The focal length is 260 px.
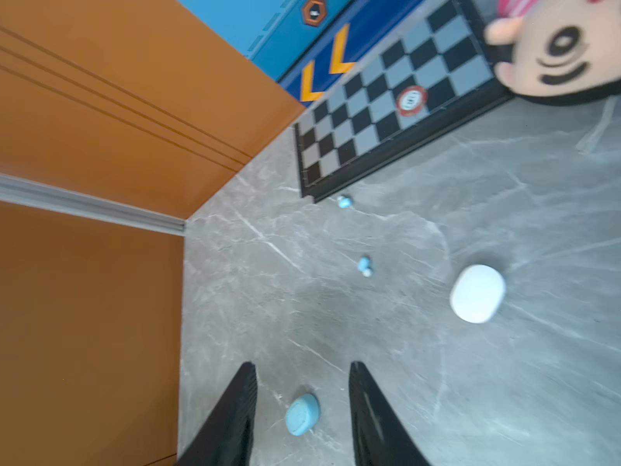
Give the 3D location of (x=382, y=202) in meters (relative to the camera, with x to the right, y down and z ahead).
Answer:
(0.109, -0.045, 0.404)

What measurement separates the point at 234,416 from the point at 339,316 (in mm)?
362

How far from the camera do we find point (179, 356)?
0.783 meters

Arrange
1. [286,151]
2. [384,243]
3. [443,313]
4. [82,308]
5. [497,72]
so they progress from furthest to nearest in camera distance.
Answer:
[82,308] → [286,151] → [384,243] → [443,313] → [497,72]

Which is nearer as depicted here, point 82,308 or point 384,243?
point 384,243

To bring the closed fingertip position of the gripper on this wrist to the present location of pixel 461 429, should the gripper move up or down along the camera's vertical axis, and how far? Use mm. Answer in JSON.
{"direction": "down", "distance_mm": 149}

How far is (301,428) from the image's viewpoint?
39.7 cm

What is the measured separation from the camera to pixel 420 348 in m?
0.333

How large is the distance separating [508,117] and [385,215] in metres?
0.180

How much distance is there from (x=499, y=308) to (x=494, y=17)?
1.040 feet

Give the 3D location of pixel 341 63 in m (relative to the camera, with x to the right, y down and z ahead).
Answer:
(0.061, -0.319, 0.518)

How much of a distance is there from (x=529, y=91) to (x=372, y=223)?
223 mm

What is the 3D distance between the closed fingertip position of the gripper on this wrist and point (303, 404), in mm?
361

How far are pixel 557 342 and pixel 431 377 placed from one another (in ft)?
0.415

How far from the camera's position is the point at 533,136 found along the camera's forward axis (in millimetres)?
296

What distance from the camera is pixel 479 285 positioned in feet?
0.926

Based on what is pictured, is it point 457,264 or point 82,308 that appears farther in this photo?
point 82,308

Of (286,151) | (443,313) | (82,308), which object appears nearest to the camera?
(443,313)

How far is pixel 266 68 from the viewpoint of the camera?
501 millimetres

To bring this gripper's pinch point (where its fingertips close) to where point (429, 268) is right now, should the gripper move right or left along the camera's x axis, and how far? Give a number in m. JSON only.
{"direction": "right", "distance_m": 0.157}

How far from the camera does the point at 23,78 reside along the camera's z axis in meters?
0.431

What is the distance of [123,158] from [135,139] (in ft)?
0.258

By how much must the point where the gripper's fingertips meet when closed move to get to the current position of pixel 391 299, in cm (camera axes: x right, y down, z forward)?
(11.6, 3.8, 27.2)

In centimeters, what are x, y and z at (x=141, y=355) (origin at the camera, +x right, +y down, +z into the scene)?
(-46.8, 31.5, 71.3)

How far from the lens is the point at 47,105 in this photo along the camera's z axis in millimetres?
480

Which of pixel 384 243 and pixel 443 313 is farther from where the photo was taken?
pixel 384 243

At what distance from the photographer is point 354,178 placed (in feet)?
1.437
